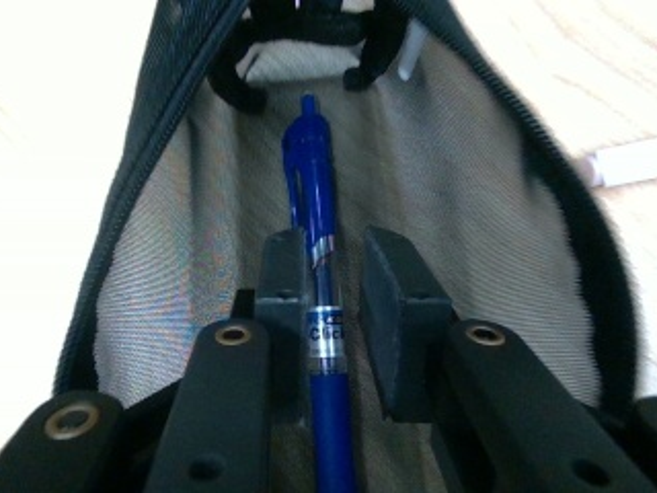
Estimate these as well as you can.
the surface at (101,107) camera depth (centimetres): 16.3
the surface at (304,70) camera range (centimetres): 16.3
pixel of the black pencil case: (493,206)
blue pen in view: Y
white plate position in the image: No white plate in this image
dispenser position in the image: Not found
